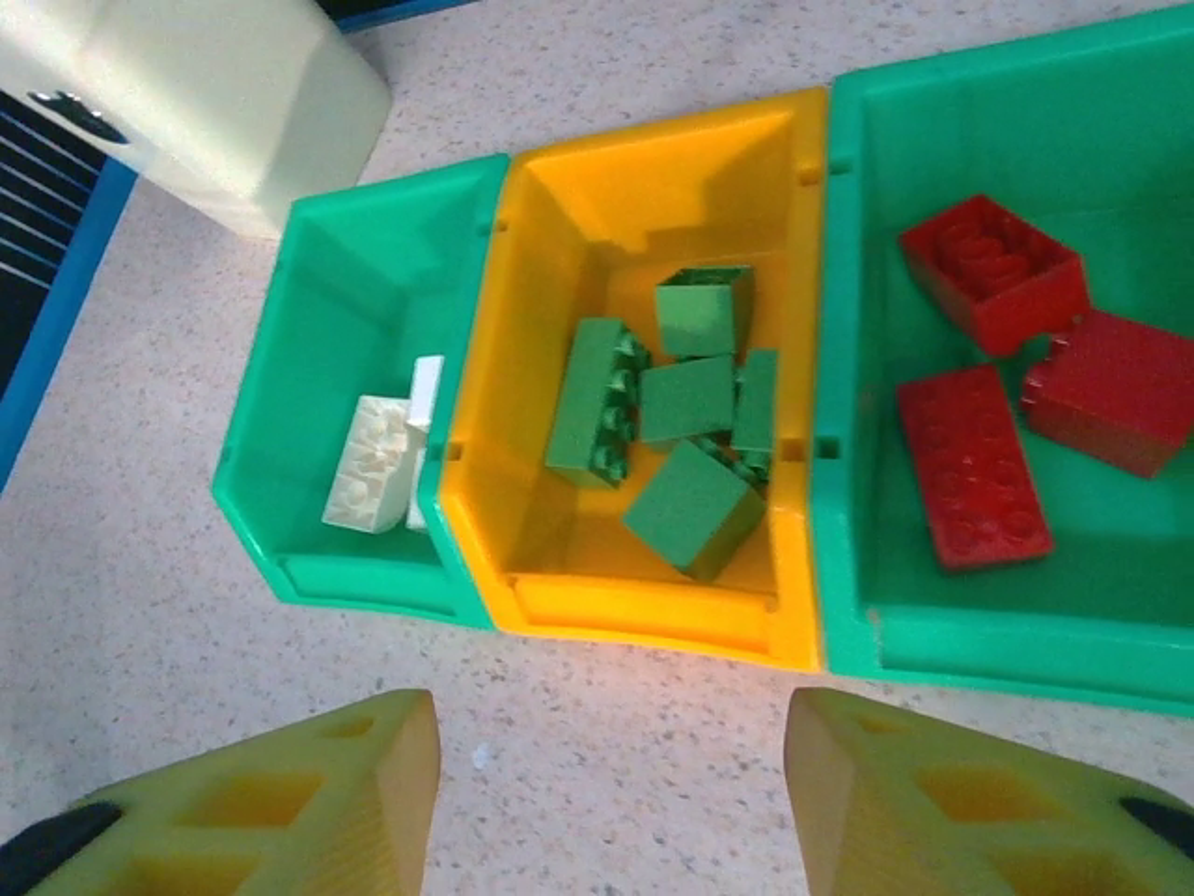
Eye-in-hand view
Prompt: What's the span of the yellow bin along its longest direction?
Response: 0.18 m

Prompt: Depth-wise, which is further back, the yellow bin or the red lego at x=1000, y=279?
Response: the yellow bin

